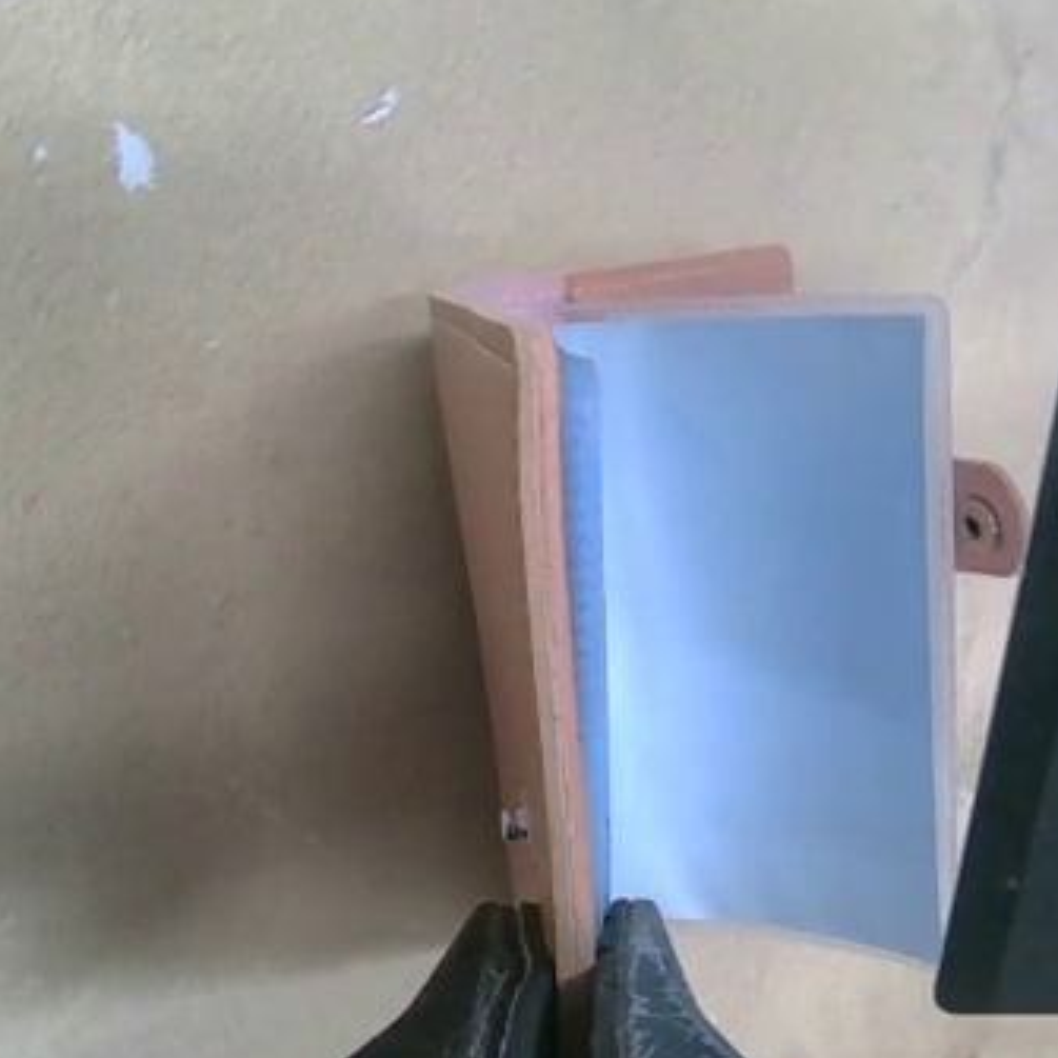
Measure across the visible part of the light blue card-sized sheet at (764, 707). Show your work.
Real size ≈ 7.3 cm
Opposite edges: (751, 318), (772, 924)
Apparent size = √((772 − 751)² + (924 − 318)²) = 606 px
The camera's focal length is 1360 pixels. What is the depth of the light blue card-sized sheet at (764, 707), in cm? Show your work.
Depth = focal length × real size ÷ apparent size = 1360 × 7.3 ÷ 606 = 16.4 cm
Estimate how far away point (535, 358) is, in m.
0.129
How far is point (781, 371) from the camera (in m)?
0.150
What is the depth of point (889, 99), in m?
0.254
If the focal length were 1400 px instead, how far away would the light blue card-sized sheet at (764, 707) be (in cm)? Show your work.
Depth = focal length × real size ÷ apparent size = 1400 × 7.3 ÷ 606 = 16.9 cm
